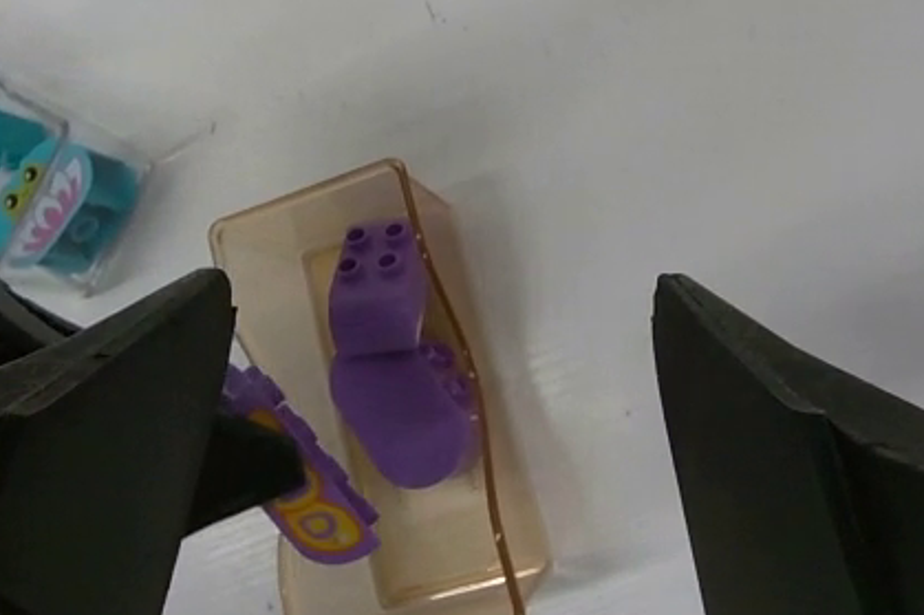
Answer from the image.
the purple lego located at (x=380, y=278) lateral offset from the fingertips:
1 inch left
the purple lego located at (x=380, y=278) approach depth from the gripper tips:
4 inches
